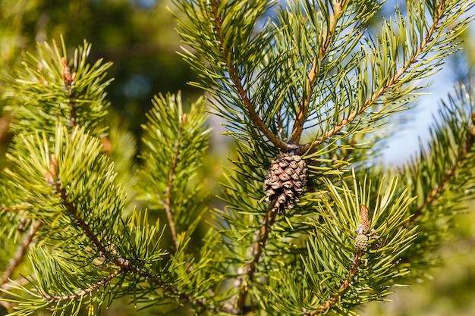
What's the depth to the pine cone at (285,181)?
450 mm from the camera.
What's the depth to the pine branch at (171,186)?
574 mm from the camera.
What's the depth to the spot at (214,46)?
437 mm from the camera.
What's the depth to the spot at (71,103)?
537 mm from the camera.
